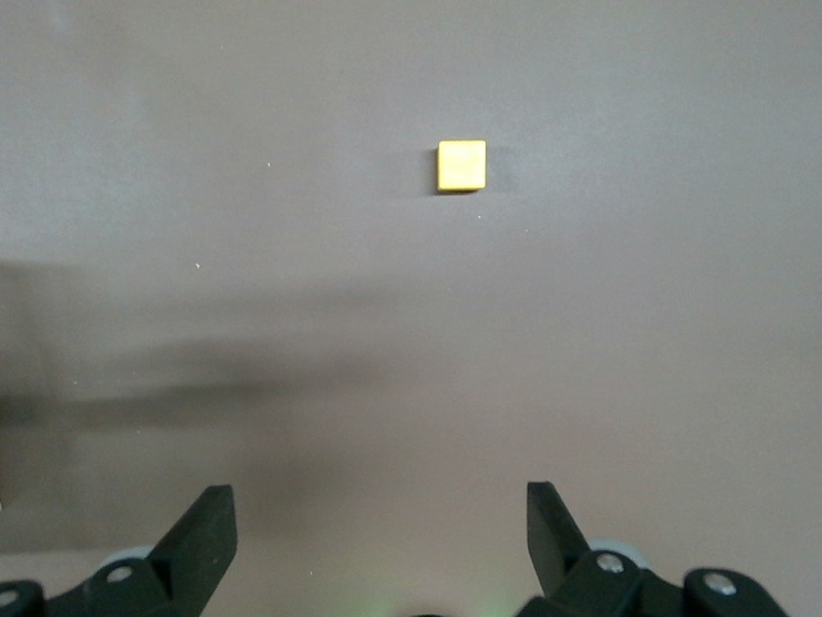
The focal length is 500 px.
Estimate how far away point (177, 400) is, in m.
0.648
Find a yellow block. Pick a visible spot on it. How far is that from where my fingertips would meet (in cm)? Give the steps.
Where the fingertips would meet: at (381, 491), depth ≈ 16.4 cm
Yellow block: at (460, 157), depth ≈ 54.2 cm
Ahead = object depth − fingertip depth = 54.2 − 16.4 = 37.8 cm
Right of the fingertips ≈ 6.1 cm
Down from the fingertips ≈ -22.7 cm
Total distance = √(ahead² + right² + down²) = √(37.8² + 6.1² + (-22.7)²) = 44.5 cm
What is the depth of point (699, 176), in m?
0.580
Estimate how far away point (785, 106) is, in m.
0.563
